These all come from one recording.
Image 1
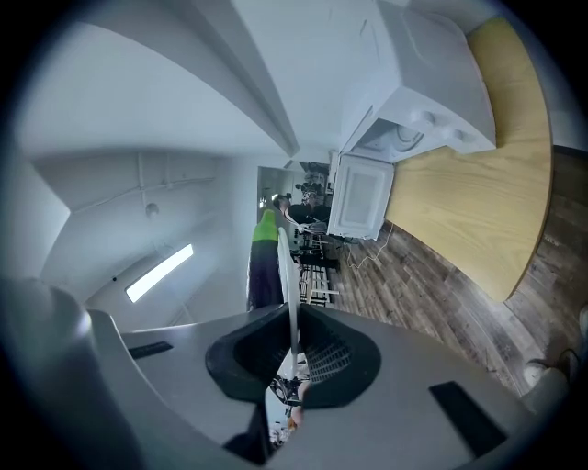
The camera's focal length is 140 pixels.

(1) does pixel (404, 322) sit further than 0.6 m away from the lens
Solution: yes
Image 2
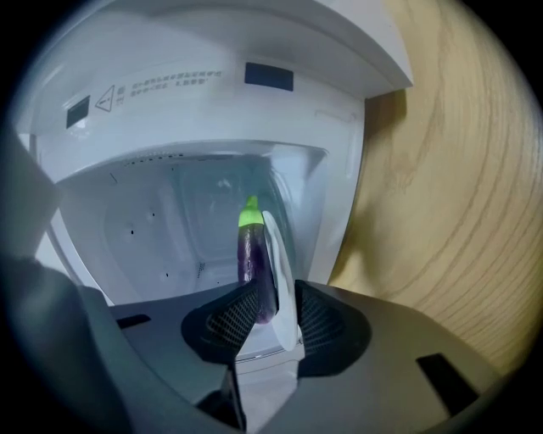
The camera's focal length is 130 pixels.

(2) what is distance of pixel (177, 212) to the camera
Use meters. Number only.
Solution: 0.25
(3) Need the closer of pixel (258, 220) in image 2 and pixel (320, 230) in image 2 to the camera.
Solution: pixel (320, 230) in image 2
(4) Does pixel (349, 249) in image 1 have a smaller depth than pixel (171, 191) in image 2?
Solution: no
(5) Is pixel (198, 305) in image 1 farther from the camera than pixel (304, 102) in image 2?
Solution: yes
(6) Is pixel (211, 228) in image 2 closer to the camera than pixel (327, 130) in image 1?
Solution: yes
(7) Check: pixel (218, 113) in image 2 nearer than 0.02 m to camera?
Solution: no
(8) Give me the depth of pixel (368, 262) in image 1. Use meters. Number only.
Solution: 2.08
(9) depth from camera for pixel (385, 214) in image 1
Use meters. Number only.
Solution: 0.58
